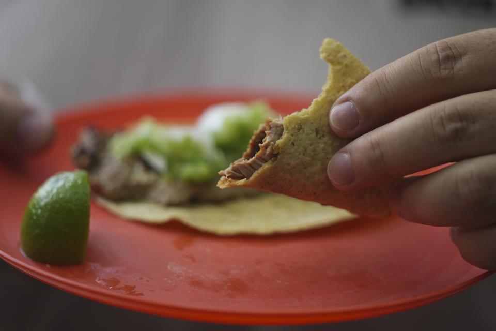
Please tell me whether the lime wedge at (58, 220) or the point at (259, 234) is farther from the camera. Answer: point at (259, 234)
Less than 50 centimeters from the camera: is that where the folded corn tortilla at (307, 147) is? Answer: yes
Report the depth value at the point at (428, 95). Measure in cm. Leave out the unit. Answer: 28.9
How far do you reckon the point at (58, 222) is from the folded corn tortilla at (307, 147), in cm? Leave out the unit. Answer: 11.4
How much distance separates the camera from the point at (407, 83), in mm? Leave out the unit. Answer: 287
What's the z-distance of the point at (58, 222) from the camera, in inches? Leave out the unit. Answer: 12.4
